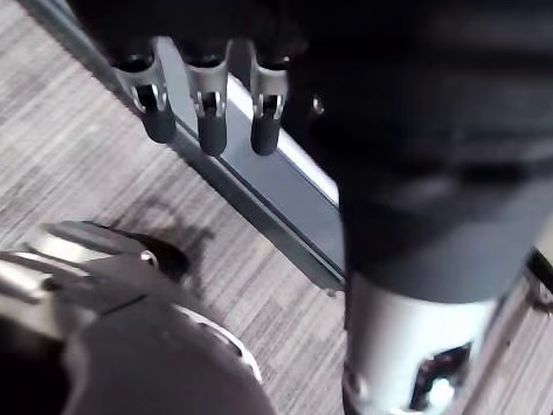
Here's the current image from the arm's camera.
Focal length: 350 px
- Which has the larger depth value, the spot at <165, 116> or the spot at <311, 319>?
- The spot at <311, 319>.
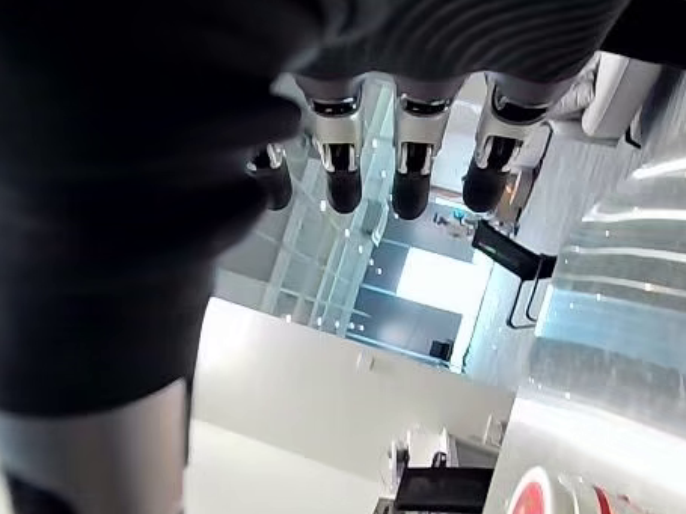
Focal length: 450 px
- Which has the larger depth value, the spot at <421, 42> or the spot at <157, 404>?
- The spot at <421, 42>.
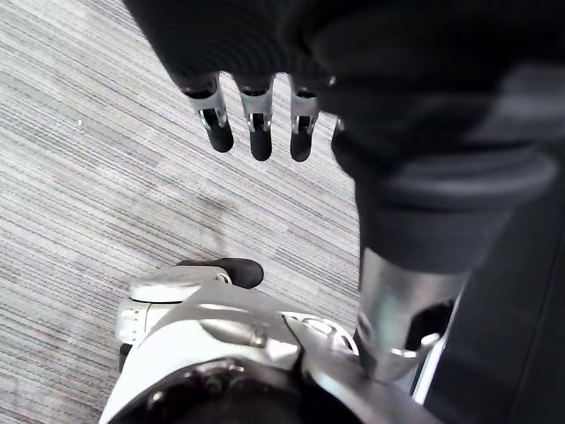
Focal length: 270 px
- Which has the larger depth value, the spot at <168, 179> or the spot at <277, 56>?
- The spot at <168, 179>.
